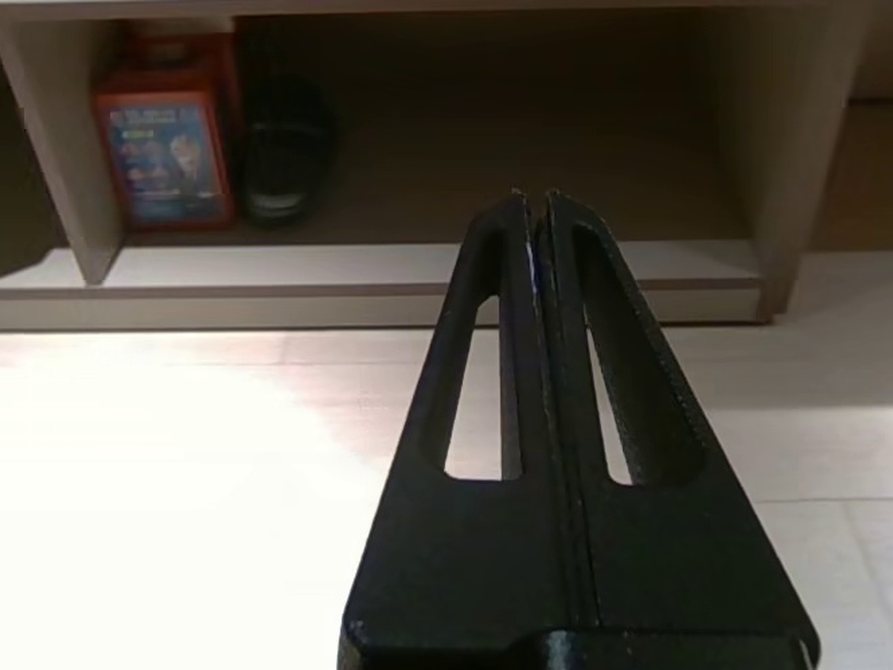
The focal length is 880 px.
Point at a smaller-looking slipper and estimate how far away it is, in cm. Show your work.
Pixel: (289, 117)
Endpoints: (246, 150), (333, 153)
Span in the image = √((333 − 246)² + (153 − 150)²) = 87 px
True span ≈ 11.4 cm
Depth = focal length × true span ÷ span in the image = 880 × 11.4 ÷ 87 = 115.3 cm
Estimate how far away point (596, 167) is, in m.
1.192
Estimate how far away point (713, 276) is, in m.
1.019
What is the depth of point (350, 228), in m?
1.108
